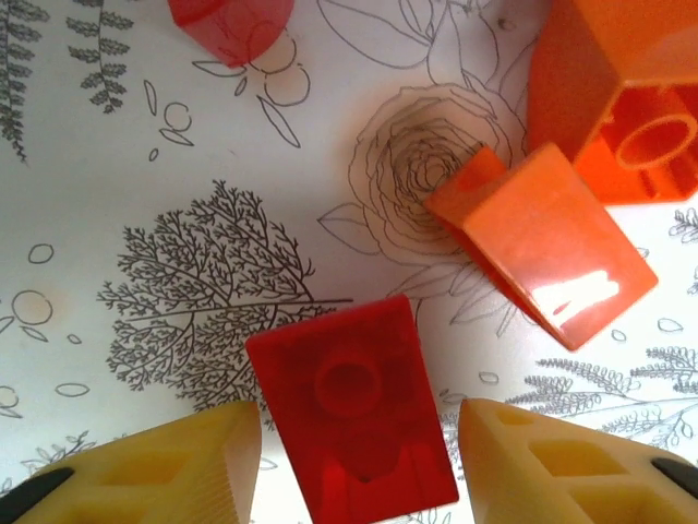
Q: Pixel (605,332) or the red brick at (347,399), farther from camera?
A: pixel (605,332)
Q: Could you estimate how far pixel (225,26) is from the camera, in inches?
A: about 2.8 inches
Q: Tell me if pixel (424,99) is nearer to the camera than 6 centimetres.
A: nope
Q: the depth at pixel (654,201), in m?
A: about 0.089 metres
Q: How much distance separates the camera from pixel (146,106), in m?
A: about 0.090 metres
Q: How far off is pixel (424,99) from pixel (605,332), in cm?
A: about 7.3 centimetres
